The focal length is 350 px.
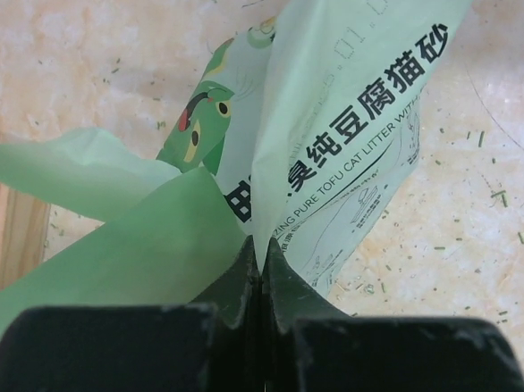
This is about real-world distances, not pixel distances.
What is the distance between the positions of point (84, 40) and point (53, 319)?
0.382m

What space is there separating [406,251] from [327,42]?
0.238 m

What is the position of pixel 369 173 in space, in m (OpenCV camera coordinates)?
(0.045, -0.009, 0.145)

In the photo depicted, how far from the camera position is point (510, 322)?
0.291 metres

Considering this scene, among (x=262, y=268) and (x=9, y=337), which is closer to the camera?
(x=9, y=337)

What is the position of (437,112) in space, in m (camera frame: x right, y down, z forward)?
(0.144, -0.069, 0.286)

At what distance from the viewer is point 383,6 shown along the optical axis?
11.3 centimetres

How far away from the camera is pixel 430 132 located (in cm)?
28.8

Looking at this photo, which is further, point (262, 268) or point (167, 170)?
point (167, 170)

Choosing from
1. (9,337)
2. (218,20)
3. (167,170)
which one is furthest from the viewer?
(218,20)

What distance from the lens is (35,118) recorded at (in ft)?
1.186

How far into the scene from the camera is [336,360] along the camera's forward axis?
1.21 inches

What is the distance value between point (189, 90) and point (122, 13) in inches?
3.93

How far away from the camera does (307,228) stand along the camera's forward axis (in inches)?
6.19

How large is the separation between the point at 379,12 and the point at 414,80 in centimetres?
2.7

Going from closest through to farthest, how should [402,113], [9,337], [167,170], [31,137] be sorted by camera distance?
[9,337]
[402,113]
[167,170]
[31,137]

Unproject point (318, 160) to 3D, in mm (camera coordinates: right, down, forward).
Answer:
(21, -13, 132)

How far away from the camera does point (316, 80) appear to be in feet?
0.372

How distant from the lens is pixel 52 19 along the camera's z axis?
34.6 centimetres

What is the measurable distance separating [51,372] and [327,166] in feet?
0.379

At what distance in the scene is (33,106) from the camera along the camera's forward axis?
361 millimetres

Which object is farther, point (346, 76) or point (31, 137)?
point (31, 137)

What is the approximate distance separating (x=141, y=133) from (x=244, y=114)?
174mm
